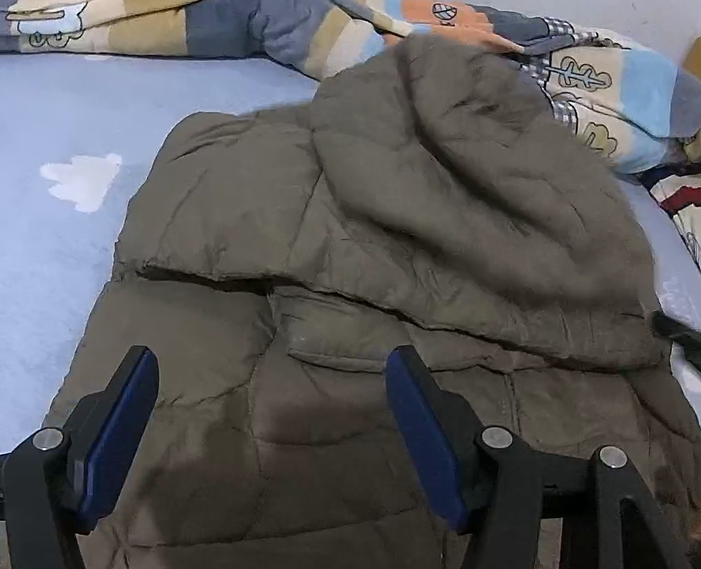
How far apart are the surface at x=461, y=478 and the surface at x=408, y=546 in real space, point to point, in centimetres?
The distance is about 13.8 centimetres.
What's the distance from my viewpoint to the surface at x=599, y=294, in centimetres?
27.8 centimetres.
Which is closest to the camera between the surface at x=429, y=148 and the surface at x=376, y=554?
Looks like the surface at x=376, y=554.
